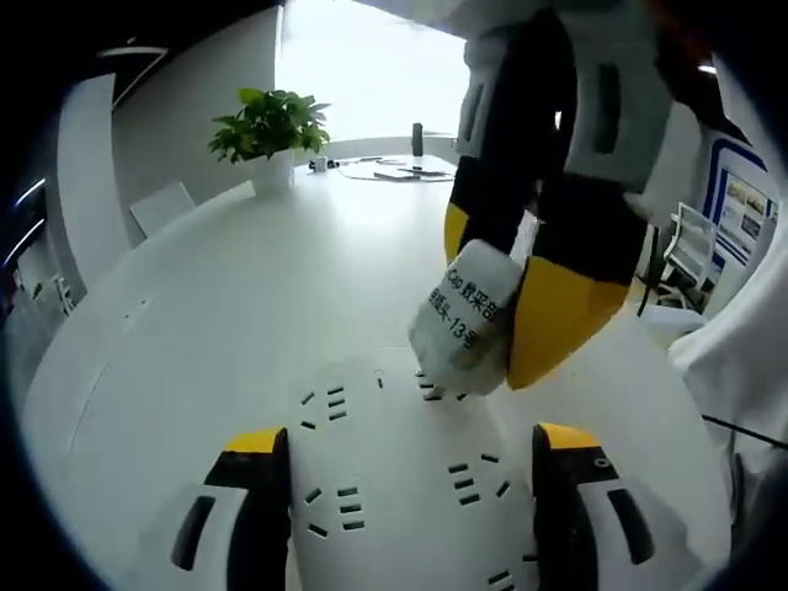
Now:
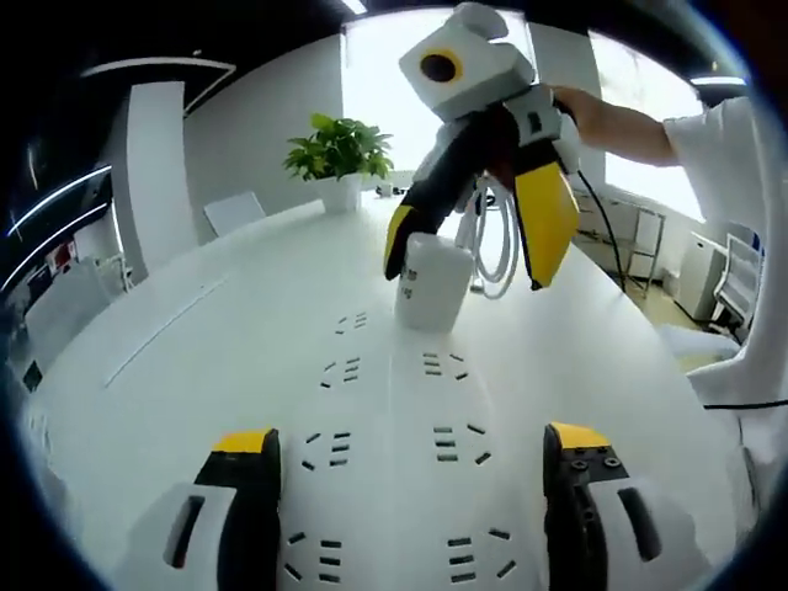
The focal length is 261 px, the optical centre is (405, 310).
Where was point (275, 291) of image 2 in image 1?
[204, 313]
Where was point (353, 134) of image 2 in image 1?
[285, 107]
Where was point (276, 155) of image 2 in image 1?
[203, 139]
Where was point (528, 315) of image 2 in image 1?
hidden
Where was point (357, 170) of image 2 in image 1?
[289, 146]
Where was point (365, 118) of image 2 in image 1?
[299, 90]
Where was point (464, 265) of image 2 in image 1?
moved
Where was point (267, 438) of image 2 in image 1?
on the gripper
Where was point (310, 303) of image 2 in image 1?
[248, 330]
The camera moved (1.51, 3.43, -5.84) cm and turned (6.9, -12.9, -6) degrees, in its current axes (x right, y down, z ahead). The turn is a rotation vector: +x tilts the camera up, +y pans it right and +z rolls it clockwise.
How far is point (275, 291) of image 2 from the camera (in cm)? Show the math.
Same point in image 1: (204, 313)
Lens distortion: too large to triangulate
Depth by eye ≈ 28.9 cm
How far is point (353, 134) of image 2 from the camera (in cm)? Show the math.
Same point in image 1: (285, 107)
Lens distortion: too large to triangulate
Depth by eye ≈ 67.4 cm
